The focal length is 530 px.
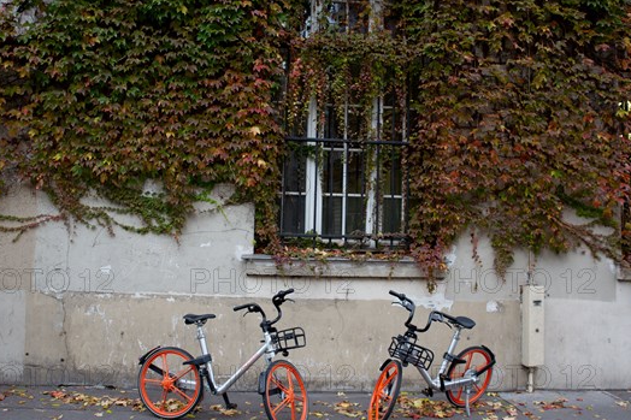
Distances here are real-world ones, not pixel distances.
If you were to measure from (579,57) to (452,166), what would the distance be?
201cm

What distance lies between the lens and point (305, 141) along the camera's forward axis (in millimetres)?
6018

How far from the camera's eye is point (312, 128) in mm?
6232

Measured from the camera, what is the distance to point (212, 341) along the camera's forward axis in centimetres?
561

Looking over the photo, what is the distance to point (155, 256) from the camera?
5674mm

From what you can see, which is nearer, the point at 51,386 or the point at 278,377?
the point at 278,377

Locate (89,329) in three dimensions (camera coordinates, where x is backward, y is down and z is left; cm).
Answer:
(-556, 125, 237)

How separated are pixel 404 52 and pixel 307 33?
3.78 ft

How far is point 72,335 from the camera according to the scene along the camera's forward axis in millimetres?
5554

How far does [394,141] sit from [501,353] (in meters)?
2.65

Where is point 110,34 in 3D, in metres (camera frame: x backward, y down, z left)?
(-5.51, -1.81, 2.12)

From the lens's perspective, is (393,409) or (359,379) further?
(359,379)

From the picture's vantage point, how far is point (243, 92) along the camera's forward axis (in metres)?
5.61

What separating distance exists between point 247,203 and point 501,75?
125 inches

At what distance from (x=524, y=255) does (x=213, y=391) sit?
3.70 metres

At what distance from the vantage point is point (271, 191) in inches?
229

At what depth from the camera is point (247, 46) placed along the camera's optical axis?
18.6ft

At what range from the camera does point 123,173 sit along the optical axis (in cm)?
553

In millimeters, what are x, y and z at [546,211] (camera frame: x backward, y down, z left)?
(-5966, 14, -2561)

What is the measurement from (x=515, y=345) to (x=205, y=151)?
401 cm

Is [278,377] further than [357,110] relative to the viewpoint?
No
